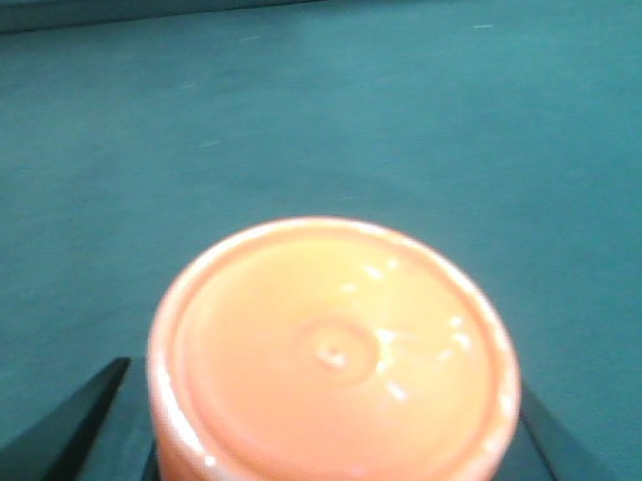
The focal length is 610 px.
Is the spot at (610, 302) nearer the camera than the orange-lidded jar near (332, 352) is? no
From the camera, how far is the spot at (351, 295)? roughly 9.2 centimetres
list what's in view orange round-topped object, dark gripper fingers, teal surface
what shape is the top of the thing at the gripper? round, with a raised rim
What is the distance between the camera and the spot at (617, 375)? roughly 47.2 centimetres
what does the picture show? A shiny orange object with a round top is close to the camera between dark gripper fingers, over a teal surface.
